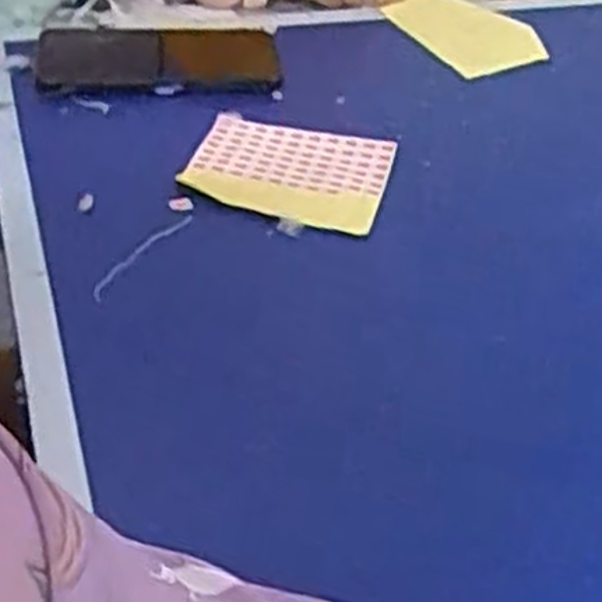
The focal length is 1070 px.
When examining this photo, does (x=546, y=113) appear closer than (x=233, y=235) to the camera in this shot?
No

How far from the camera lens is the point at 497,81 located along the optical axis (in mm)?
754

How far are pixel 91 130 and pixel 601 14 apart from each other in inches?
16.87

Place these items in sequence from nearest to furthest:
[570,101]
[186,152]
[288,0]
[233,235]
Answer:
[233,235], [186,152], [570,101], [288,0]

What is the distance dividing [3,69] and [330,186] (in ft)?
0.788

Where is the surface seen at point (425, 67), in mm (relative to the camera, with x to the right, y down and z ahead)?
(91, -170, 770)

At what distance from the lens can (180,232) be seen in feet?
1.962

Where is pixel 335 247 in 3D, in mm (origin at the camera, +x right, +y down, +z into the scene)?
(20, -30, 608)

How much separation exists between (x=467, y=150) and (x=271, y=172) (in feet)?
0.427

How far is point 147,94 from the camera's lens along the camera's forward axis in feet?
2.251

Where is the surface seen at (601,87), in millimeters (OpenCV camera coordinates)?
(215, -153, 748)

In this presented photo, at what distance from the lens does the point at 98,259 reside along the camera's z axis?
2.004 feet

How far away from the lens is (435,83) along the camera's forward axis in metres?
0.753

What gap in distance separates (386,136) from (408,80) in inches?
3.40

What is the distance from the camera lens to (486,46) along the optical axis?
0.796 m

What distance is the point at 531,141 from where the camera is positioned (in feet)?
2.263

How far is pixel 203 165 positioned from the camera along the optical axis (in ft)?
2.113

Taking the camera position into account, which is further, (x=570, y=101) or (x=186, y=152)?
(x=570, y=101)

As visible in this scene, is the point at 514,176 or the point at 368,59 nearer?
the point at 514,176

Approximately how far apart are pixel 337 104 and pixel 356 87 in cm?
3.1

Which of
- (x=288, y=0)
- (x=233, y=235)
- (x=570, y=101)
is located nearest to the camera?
(x=233, y=235)

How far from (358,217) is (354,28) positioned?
23.3 cm

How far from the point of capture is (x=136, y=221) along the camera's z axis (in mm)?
611
